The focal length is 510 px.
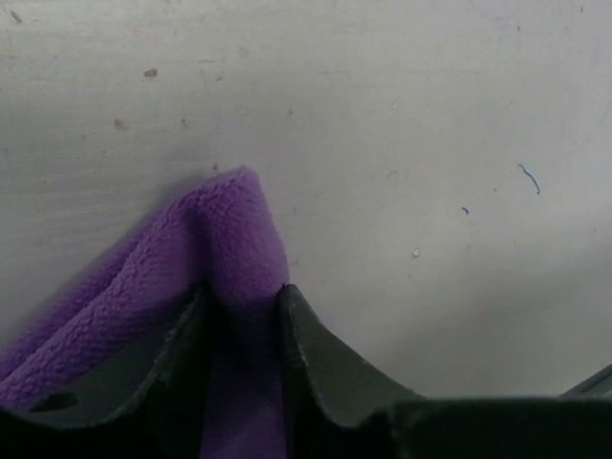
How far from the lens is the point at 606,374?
0.336 m

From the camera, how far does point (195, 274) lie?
13.7 cm

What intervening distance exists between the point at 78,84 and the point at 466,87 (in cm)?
14.3

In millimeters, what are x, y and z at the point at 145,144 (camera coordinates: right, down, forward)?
(-43, -23, 133)

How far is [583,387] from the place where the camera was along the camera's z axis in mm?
320

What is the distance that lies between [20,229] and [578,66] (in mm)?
241

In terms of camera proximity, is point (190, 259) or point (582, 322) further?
point (582, 322)

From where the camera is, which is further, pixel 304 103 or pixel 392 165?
pixel 392 165

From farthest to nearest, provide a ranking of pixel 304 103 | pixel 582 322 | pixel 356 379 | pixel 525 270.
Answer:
pixel 582 322 > pixel 525 270 > pixel 304 103 > pixel 356 379

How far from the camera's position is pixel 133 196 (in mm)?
135

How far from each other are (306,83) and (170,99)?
0.146ft

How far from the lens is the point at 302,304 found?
126 mm

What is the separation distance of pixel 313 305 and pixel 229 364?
0.142 feet

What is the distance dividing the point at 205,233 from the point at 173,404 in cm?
5.5

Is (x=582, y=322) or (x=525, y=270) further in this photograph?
(x=582, y=322)

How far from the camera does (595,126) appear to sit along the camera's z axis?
10.27 inches

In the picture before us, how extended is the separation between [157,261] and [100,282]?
17mm

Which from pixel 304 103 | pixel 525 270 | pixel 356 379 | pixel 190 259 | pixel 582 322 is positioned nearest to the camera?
pixel 356 379

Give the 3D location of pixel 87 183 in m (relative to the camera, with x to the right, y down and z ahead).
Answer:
(-0.056, -0.012, 0.127)

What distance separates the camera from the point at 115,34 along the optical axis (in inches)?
4.80

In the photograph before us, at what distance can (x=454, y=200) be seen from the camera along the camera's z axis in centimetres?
21.1

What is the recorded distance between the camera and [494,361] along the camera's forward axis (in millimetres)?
258

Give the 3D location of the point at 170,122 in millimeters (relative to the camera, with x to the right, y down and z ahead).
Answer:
(-37, -29, 135)
